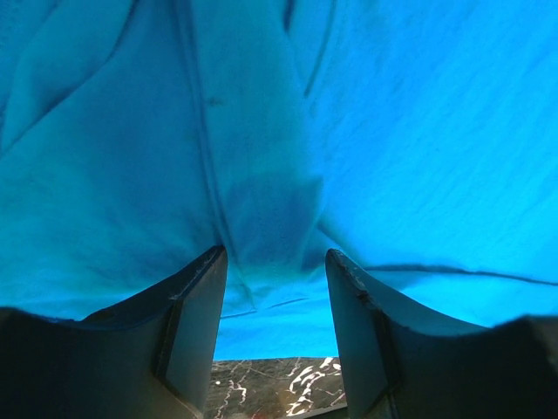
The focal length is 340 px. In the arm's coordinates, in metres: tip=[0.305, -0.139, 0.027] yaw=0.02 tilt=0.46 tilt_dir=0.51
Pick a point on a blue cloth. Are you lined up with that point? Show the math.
Blue cloth: at (382, 131)
Spot straight below the gripper: (266, 240)
Gap right in the picture ≈ 0.057 m
Gap up in the picture ≈ 0.044 m
Picture right, in the arm's axes = (cos(yaw), sin(yaw)) = (cos(0.02), sin(0.02)) = (1.000, 0.020)
Picture up, in the arm's axes = (-sin(yaw), cos(yaw)) = (-0.020, 1.000)
Move = gap right × picture right + gap up × picture up = 0.057 × (1.000, 0.020) + 0.044 × (-0.020, 1.000) = (0.056, 0.045) m
Target = tip + move = (0.305, -0.139) + (0.056, 0.045) = (0.361, -0.094) m
Distance to move = √(0.056² + 0.045²) = 0.072 m
Lined up (within 0.02 m)? 0.072 ≥ 0.02, so no
